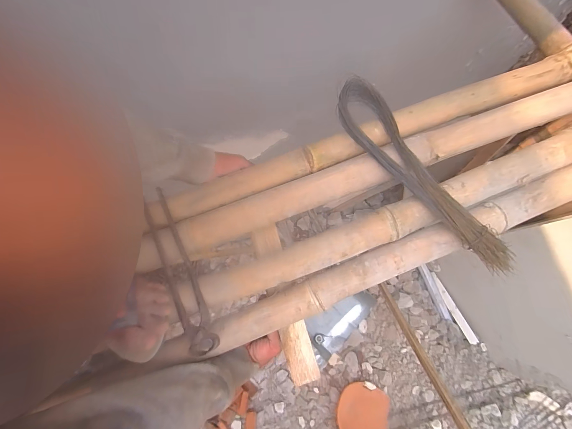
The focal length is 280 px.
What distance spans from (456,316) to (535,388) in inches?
21.88

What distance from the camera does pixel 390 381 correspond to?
2.003 m

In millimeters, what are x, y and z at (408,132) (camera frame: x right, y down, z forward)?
(239, -159, 544)

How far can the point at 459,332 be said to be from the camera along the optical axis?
6.653ft

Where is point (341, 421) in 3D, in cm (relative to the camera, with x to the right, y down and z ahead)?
(38.9, 145.4, 196.5)

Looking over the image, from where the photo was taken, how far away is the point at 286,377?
2.113 m

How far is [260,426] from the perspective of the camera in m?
2.034

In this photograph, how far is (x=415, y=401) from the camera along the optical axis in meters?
1.918

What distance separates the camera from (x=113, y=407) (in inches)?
13.43

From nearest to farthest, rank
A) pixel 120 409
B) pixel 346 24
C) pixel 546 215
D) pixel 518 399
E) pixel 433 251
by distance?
pixel 120 409 < pixel 433 251 < pixel 546 215 < pixel 346 24 < pixel 518 399

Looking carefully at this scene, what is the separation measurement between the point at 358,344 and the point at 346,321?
17.3cm

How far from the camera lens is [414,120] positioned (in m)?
0.533

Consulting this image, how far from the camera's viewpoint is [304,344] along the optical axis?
0.524m

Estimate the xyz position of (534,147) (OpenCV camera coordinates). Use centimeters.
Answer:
(45.0, -12.2, 50.8)

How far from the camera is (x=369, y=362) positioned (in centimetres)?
205.5

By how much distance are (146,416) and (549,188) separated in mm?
718

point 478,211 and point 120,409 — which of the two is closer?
point 120,409

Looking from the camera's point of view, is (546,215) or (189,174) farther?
(546,215)

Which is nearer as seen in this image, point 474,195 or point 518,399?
point 474,195

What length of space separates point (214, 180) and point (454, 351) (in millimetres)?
2225

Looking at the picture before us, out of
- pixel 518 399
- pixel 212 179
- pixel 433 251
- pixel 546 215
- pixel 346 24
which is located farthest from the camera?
pixel 518 399

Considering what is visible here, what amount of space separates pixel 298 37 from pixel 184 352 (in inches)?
37.19

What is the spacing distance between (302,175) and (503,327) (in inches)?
75.40
